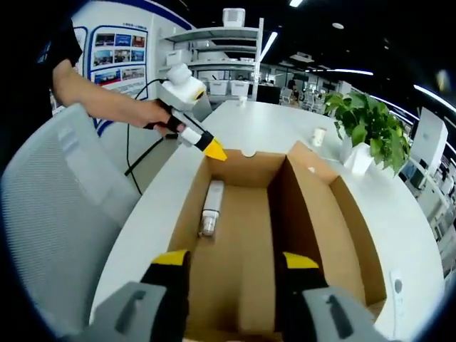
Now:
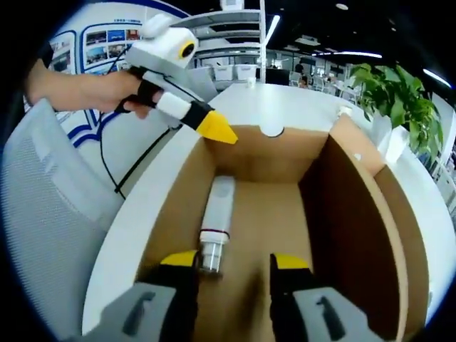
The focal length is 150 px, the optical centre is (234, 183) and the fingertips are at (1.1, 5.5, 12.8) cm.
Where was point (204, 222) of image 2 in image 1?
[205, 209]
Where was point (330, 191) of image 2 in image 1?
[284, 193]
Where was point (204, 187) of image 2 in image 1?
[205, 186]
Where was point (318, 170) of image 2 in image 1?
[279, 180]
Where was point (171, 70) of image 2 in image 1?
[187, 107]
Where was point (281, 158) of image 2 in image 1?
[254, 170]
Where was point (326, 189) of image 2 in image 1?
[283, 192]
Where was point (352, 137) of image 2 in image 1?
[306, 157]
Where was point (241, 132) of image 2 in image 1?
[229, 153]
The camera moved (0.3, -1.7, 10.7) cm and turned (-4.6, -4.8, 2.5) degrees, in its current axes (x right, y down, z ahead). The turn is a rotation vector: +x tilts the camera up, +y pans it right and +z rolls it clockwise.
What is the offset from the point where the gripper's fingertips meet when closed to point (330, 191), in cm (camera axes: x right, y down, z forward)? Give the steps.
Match in image 1: (284, 193)
Lens distortion: too large to triangulate
Depth by eye ≈ 15.2 cm
Right of the camera ≈ 11.4 cm
Down from the camera ≈ 1.0 cm
From the fingertips = (right, down, depth) − fingertips = (11.4, 1.0, 15.2) − (1.1, 5.5, 12.8) = (10.3, -4.5, 2.4) cm
Would closing now pinch that exact spot? no
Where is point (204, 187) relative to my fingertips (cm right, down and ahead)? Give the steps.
Match in image 1: (205, 186)
Lens distortion: too large to triangulate
Depth by eye ≈ 16.9 cm
Right of the camera = (x − centre x) × depth / focal length = (204 − 234) × 16.9 / 150 = -3.4 cm
Down from the camera = (y − centre y) × depth / focal length = (187 − 183) × 16.9 / 150 = 0.5 cm
From the fingertips = (right, down, depth) − fingertips = (-3.4, 0.5, 16.9) − (1.1, 5.5, 12.8) = (-4.5, -5.0, 4.1) cm
Would closing now pinch that exact spot? no
